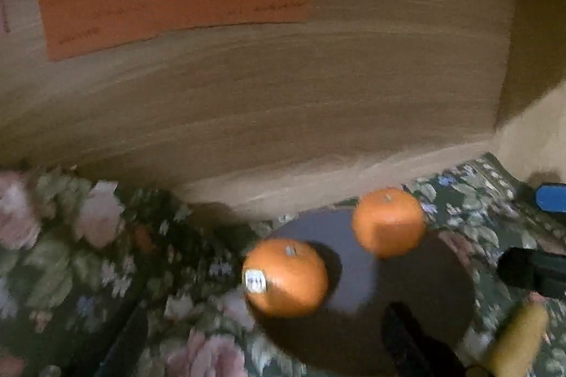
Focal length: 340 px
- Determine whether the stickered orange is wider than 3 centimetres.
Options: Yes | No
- Yes
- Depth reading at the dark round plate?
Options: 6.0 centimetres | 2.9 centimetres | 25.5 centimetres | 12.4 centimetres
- 25.5 centimetres
